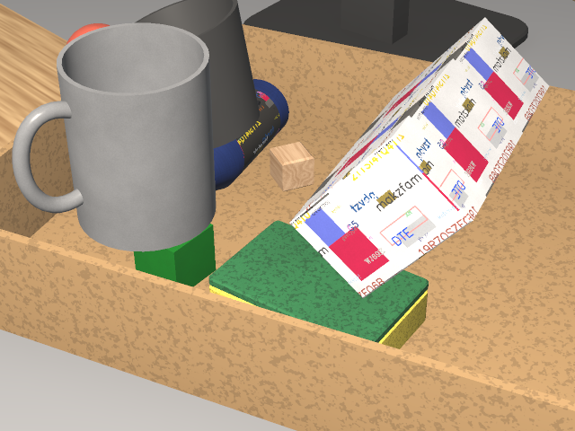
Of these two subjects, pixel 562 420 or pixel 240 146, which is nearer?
pixel 562 420

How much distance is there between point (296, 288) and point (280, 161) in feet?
0.497

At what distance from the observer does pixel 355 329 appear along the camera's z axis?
59.9 centimetres

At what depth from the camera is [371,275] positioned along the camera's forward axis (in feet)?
1.995

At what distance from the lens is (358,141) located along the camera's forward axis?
0.683 m

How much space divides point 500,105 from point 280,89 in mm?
236

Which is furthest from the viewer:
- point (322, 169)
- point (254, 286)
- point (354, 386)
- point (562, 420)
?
point (322, 169)

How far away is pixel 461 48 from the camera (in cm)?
65.0

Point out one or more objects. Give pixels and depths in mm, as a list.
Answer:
- box (423,162): 562 mm

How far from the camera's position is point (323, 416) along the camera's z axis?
0.567 m

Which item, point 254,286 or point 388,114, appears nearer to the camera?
point 254,286

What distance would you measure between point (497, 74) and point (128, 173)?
233mm

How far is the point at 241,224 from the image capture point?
734 millimetres

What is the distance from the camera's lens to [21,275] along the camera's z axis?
0.616 m

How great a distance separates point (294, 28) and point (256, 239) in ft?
1.157

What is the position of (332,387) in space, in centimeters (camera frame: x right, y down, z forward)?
(2.3, 8.8, 55.2)

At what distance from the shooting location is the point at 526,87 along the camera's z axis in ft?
2.219

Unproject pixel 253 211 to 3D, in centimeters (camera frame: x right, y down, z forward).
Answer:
(-2.3, -0.3, 74.7)
